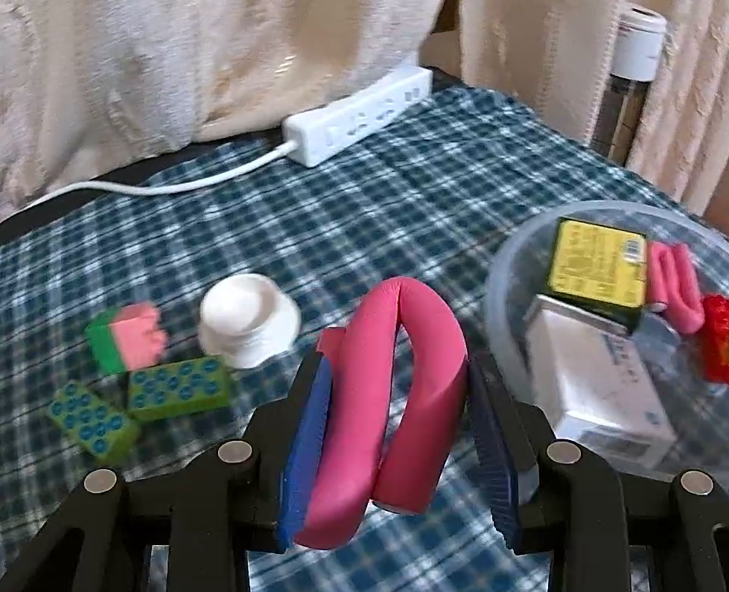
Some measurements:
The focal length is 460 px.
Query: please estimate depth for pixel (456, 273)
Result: About 30.8 centimeters.
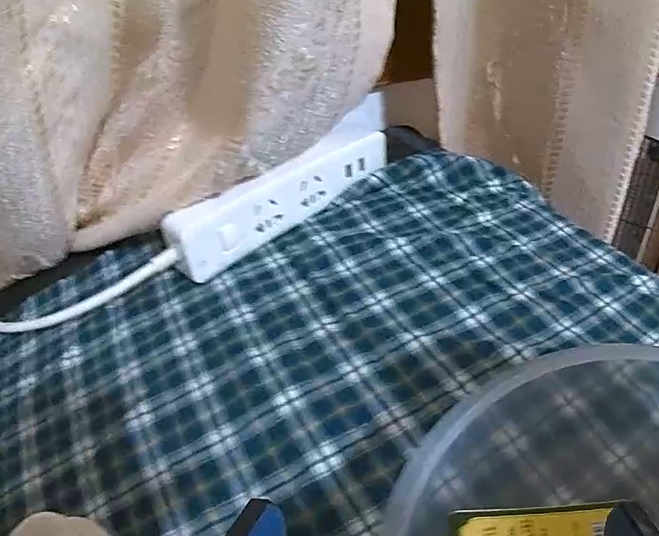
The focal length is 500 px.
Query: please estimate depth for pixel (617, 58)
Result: About 36.5 centimeters.
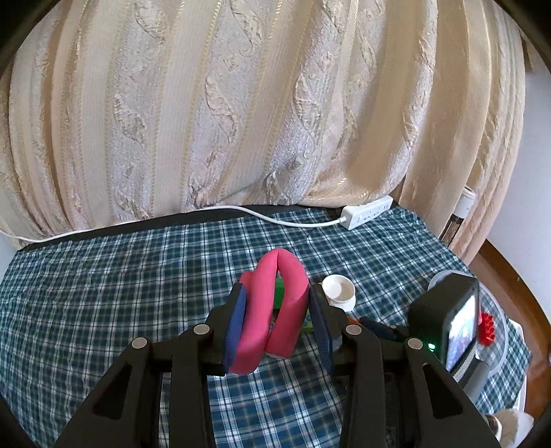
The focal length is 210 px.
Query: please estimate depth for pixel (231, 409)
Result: About 16.1 centimeters.
